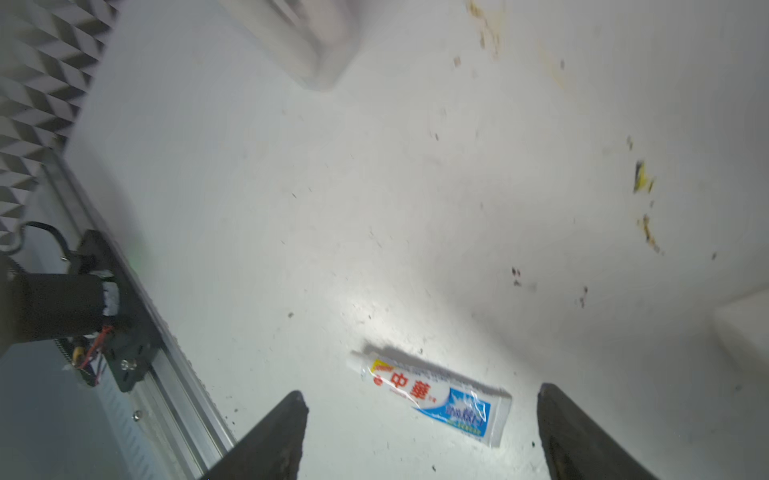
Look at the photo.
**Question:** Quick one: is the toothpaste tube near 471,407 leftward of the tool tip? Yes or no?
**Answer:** No

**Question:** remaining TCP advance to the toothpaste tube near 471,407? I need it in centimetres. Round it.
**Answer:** 4 centimetres.

